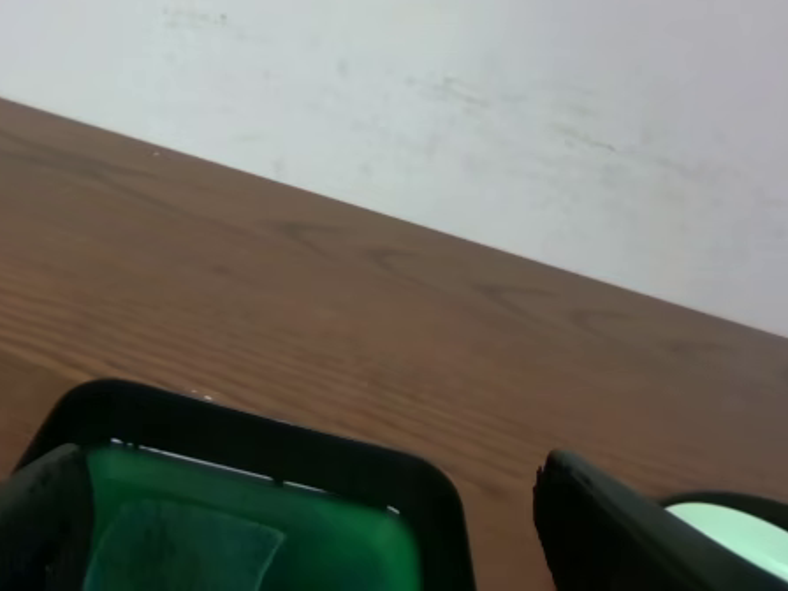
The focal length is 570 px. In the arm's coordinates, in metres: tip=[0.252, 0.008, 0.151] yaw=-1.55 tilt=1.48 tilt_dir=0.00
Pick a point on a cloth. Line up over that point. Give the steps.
Cloth: pixel (180, 547)
Spot straight below the gripper: below the image
Offset right in the image: about -0.014 m
Offset up in the image: about 0.067 m
Image right, in the arm's axes = (cos(yaw), sin(yaw)) = (cos(-1.55), sin(-1.55)) = (0.021, -1.000)
Image up, in the arm's axes = (-sin(yaw), cos(yaw)) = (1.000, 0.021)
Move = offset right * image right + offset up * image up = -0.014 * (0.021, -1.000) + 0.067 * (1.000, 0.021) = (0.067, 0.015) m
New position = tip + move = (0.252, 0.008) + (0.067, 0.015) = (0.319, 0.023) m
Distance to move = sqrt(0.067^2 + 0.015^2) = 0.069 m
Lined up before moving (within 0.02 m)? 0.069 >= 0.02, so no
